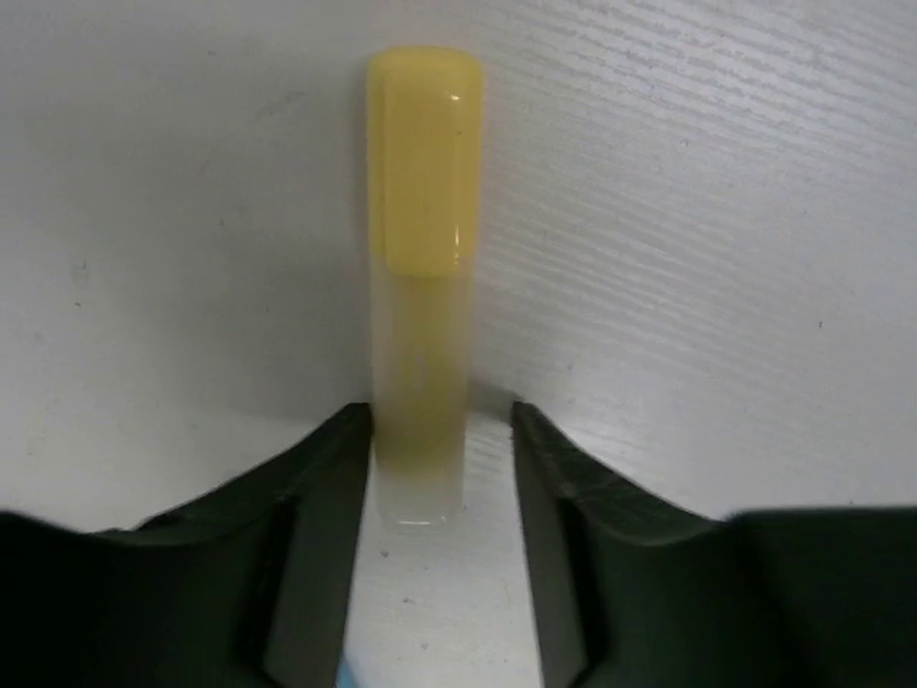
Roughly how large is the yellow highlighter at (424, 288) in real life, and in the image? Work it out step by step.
Actual span ≈ 12.0 cm
Edge pixels: (424, 48), (424, 525)
Apparent span = 525 − 48 = 477 px
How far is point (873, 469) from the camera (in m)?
0.157
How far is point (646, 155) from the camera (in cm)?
12.5
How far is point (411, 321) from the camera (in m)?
0.131
